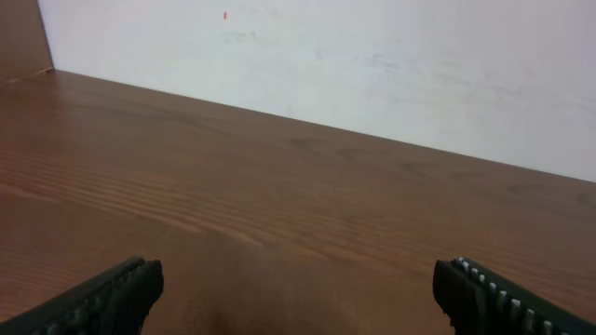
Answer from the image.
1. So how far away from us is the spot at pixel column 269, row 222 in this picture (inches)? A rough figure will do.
Approx. 14 inches.
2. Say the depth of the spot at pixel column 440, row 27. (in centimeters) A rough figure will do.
Approx. 52 centimeters.
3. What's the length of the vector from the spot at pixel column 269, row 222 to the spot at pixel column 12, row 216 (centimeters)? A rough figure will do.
Approx. 27 centimeters.
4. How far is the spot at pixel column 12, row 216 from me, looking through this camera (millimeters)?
Approx. 314 millimeters.
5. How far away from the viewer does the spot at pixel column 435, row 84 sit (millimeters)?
Approx. 573 millimeters.
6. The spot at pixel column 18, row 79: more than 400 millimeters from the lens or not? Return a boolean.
True
